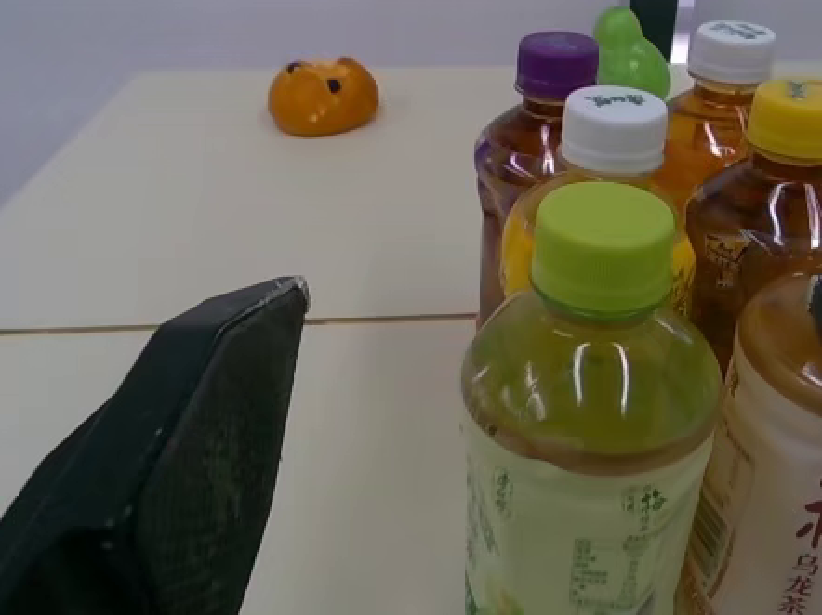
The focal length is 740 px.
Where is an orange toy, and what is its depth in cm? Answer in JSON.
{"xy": [318, 97], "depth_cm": 54.5}
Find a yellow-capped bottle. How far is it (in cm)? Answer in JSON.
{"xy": [761, 218], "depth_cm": 22.2}
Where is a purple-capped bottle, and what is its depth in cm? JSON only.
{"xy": [517, 145], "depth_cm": 26.8}
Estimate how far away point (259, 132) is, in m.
0.562
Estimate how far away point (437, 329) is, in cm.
36.1
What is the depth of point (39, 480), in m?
0.060
